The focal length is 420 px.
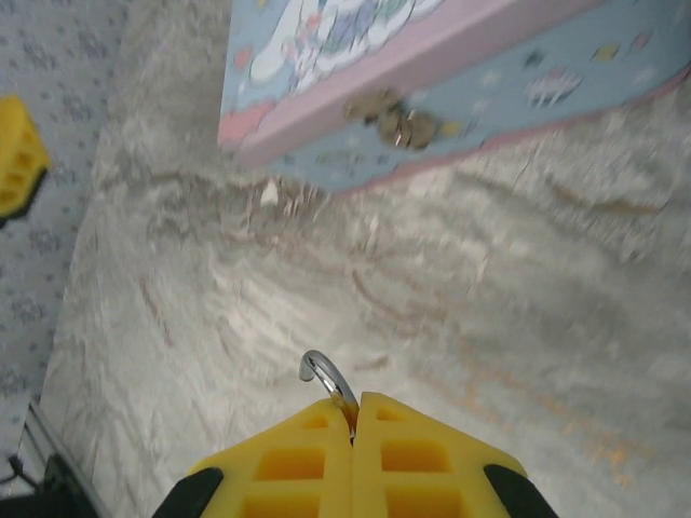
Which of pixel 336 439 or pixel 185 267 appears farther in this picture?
pixel 185 267

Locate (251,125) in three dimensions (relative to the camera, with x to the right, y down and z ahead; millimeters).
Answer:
(-41, -57, 180)

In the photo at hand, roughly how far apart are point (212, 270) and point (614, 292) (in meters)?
0.278

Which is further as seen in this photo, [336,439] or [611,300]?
[611,300]

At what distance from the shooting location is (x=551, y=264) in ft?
0.508

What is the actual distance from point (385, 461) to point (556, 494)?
0.102m

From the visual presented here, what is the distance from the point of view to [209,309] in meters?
0.325

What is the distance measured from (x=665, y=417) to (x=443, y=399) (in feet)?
0.249

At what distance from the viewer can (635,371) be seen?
131 millimetres

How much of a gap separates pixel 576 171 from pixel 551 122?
2.1cm

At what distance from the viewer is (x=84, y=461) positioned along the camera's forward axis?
458 millimetres

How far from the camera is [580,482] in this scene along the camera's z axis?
13.5cm

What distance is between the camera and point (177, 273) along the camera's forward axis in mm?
379

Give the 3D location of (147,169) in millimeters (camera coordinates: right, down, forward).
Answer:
(-232, -103, 486)

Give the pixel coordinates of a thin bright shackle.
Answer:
(333,383)

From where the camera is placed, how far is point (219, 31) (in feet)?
1.350

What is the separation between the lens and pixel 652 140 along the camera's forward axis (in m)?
0.139

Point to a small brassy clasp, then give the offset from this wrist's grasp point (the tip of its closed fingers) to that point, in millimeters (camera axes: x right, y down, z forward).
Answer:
(397, 121), offset (18, -86, 62)
